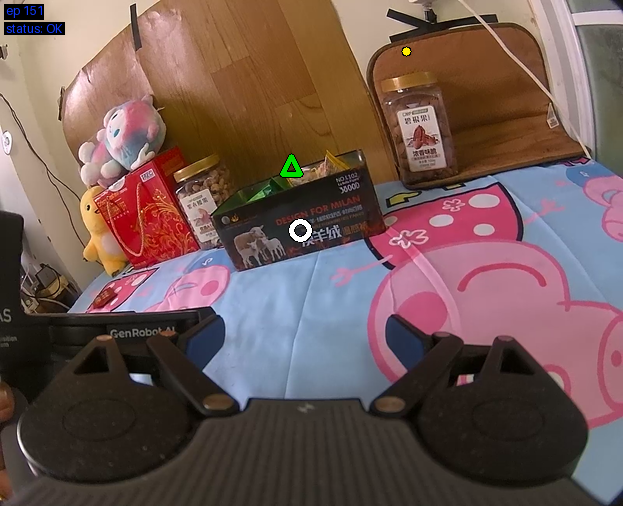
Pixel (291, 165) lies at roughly 55.9 cm from the camera.
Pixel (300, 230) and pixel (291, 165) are 26.3 cm apart.
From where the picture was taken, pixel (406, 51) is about 39.1 cm away.
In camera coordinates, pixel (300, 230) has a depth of 34.0 cm.
